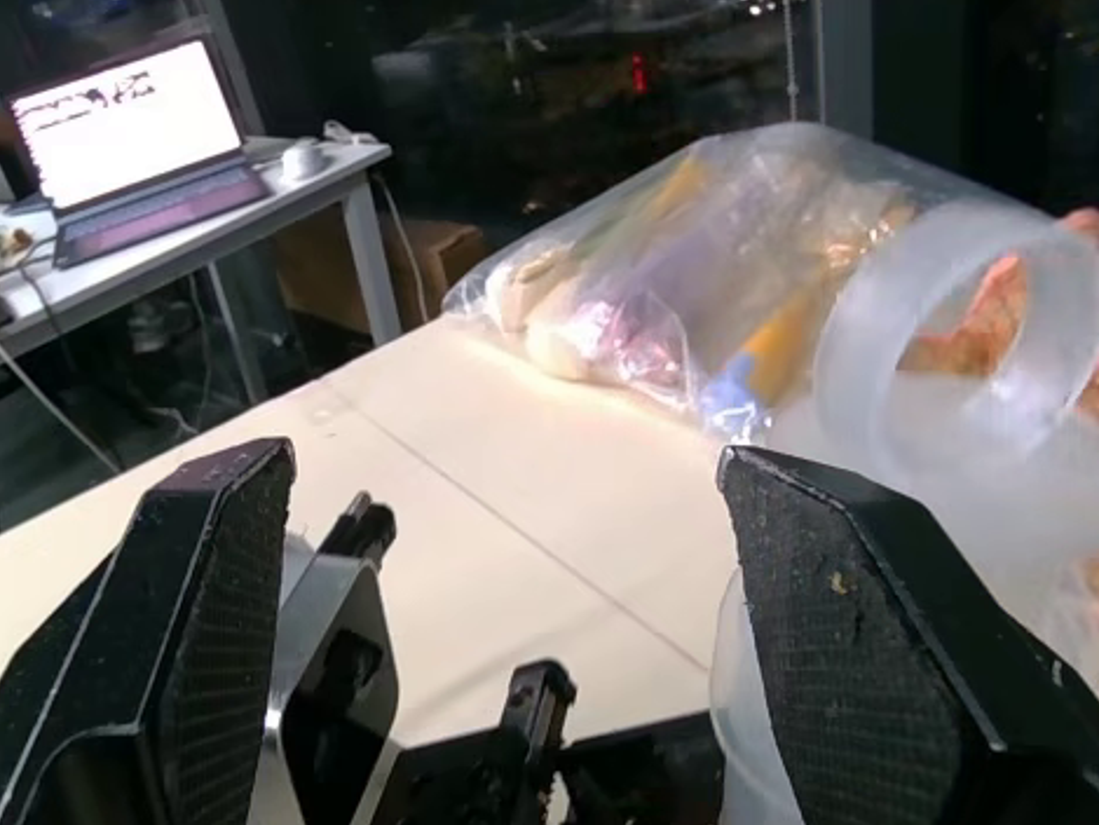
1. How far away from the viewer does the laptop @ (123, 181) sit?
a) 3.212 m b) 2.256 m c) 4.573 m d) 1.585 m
d
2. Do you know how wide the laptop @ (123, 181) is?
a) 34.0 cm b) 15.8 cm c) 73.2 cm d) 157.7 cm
a
